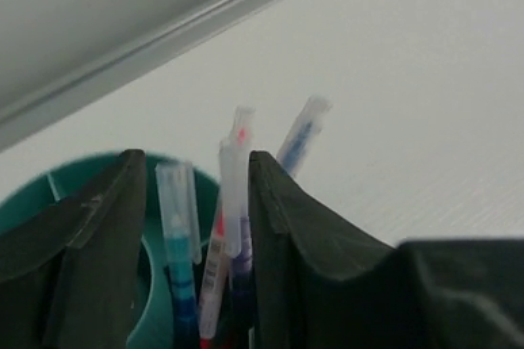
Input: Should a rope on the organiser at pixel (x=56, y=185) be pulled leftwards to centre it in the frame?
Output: no
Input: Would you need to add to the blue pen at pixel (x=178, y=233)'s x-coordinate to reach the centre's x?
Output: yes
